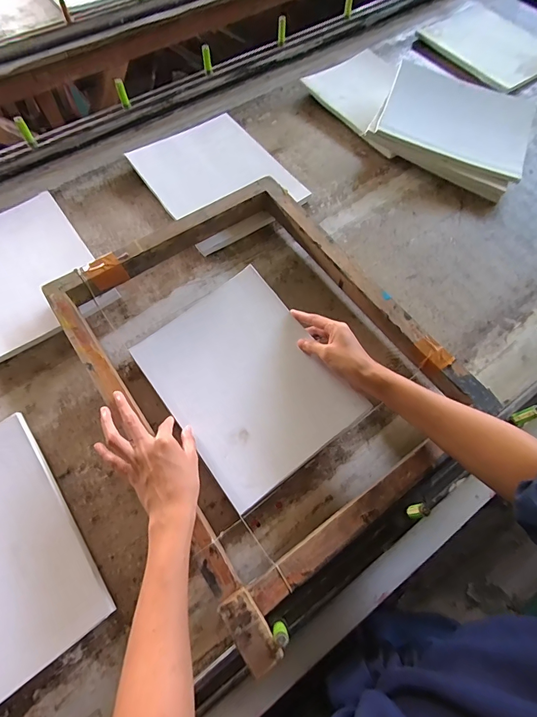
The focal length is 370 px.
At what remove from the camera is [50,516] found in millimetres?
443

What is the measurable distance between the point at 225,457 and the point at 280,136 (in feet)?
2.09

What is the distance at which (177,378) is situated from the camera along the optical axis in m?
0.51

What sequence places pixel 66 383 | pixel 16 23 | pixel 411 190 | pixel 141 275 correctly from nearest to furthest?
1. pixel 66 383
2. pixel 141 275
3. pixel 411 190
4. pixel 16 23

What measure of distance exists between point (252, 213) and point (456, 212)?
363 millimetres

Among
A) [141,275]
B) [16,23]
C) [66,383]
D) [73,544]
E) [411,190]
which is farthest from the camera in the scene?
[16,23]

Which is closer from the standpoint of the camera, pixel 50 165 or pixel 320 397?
pixel 320 397

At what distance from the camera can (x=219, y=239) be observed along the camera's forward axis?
2.028 feet

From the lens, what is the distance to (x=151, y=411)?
50.3 cm

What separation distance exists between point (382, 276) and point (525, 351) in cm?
23.6

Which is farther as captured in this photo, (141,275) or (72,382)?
(141,275)

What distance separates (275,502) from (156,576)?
169 millimetres

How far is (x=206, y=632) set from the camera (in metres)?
0.41

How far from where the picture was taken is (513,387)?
1.724 ft

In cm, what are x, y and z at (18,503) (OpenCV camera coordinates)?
(-30.0, 17.4, 44.8)

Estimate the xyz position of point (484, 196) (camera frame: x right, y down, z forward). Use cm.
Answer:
(38.6, -28.8, 66.7)

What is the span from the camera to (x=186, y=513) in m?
0.38

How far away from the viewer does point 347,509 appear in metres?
0.41

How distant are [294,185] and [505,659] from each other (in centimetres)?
66.7

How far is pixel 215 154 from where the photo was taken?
682 millimetres

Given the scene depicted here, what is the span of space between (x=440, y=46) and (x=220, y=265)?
739 mm

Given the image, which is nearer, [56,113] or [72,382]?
[72,382]

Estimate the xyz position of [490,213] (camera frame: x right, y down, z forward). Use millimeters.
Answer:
(392, -256, 659)
